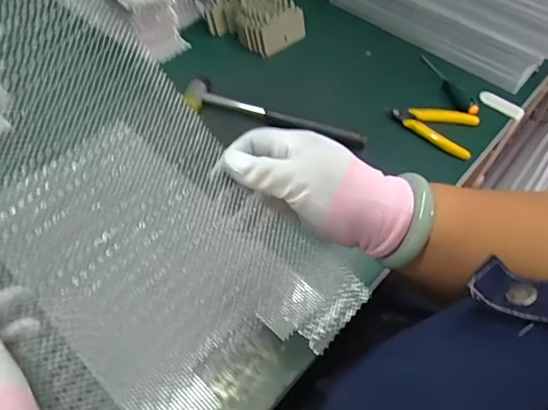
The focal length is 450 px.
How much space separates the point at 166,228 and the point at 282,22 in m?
0.468

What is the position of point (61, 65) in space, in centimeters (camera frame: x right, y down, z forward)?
(-14.4, -9.4, 30.2)

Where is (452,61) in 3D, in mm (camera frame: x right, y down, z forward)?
(267, -214, 672)

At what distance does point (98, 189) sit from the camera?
284 millimetres

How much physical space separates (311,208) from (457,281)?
0.119 metres

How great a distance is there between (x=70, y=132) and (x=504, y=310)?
279mm

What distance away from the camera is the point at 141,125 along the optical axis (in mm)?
308

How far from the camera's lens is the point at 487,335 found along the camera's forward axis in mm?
226

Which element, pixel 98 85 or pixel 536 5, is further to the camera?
pixel 536 5

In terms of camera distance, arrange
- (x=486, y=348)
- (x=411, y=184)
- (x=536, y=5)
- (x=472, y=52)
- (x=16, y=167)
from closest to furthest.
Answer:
1. (x=486, y=348)
2. (x=16, y=167)
3. (x=411, y=184)
4. (x=536, y=5)
5. (x=472, y=52)

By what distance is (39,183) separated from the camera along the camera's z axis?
27.8 cm

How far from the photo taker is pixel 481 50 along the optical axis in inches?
25.06

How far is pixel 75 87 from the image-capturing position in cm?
30.3

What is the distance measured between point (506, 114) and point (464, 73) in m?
0.096

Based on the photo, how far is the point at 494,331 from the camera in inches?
8.77

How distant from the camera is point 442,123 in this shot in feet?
1.957

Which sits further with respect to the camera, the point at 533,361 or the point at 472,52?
the point at 472,52

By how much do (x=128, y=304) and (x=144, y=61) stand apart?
0.559 feet

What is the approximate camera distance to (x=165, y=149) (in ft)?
1.019

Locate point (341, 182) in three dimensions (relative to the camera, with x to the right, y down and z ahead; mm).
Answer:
(45, -15, 298)

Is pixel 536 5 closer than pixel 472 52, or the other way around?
pixel 536 5

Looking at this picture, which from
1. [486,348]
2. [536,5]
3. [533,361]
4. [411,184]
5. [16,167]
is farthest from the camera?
[536,5]

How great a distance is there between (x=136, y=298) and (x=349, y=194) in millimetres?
152
